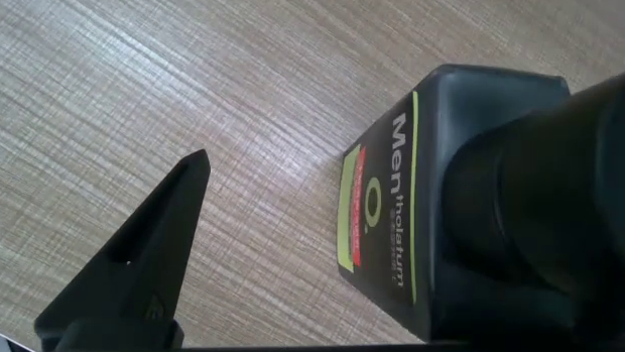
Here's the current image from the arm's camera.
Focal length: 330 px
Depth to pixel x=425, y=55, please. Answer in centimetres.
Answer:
19.0 cm
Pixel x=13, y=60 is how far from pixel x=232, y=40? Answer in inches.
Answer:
3.9 in
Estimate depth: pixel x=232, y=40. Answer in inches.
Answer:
6.6 in
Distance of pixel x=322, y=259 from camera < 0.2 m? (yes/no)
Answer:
yes
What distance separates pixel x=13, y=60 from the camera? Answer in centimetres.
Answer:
14.7 cm
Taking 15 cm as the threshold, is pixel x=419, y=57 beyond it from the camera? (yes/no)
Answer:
yes
